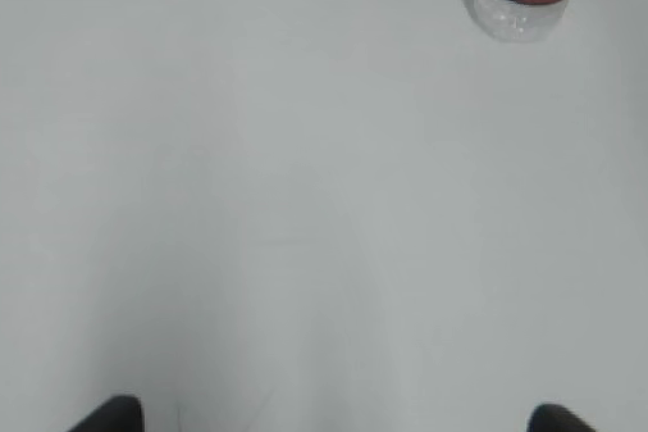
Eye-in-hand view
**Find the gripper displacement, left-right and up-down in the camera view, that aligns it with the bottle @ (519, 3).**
109 millimeters to the right, then 82 millimeters up

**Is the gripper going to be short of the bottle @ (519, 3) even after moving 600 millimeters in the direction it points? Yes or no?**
no

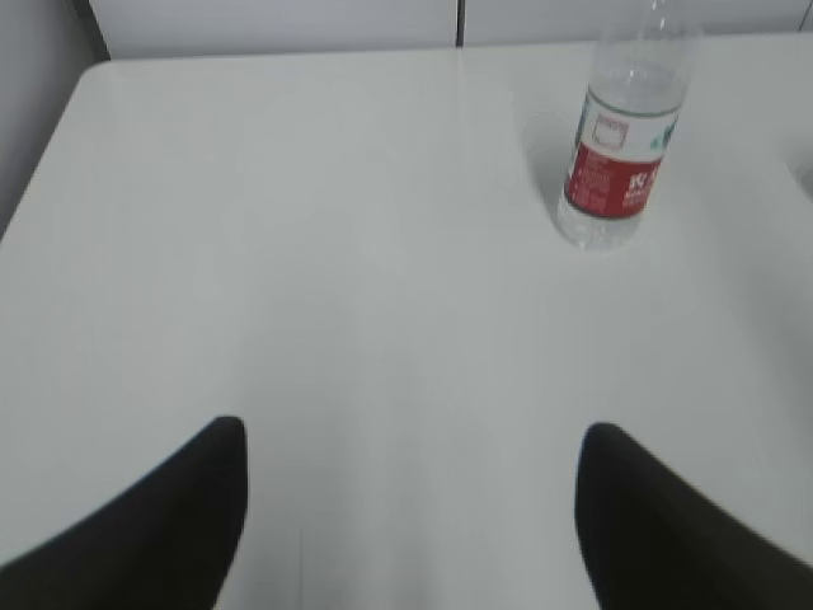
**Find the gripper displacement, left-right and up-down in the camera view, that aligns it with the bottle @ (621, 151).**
137 millimeters to the right, then 6 millimeters up

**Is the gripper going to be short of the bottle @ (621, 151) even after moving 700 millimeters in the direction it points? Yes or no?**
no

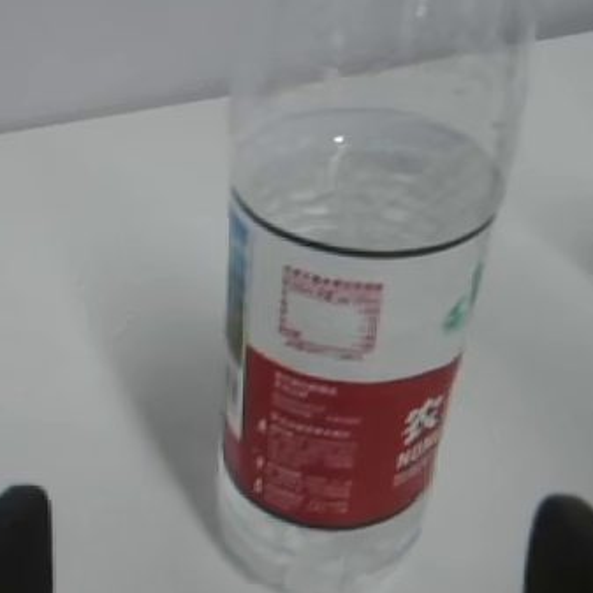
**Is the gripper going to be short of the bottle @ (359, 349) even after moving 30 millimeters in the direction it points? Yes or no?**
yes

